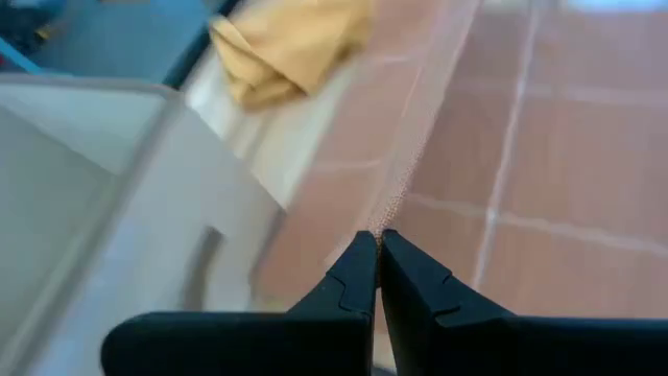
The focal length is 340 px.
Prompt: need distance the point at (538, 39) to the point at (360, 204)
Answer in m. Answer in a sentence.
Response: The distance from the point at (538, 39) to the point at (360, 204) is 0.325m.

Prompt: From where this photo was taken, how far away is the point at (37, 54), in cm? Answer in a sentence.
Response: The distance from the camera to the point at (37, 54) is 238.1cm.

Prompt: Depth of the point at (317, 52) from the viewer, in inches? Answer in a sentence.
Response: In this image, the depth of the point at (317, 52) is roughly 19.2in.

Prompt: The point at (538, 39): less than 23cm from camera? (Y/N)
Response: N.

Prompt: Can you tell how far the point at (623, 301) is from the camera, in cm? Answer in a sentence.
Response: The estimated depth of the point at (623, 301) from the camera is 29.0cm.

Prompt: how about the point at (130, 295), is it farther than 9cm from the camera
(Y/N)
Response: Y.

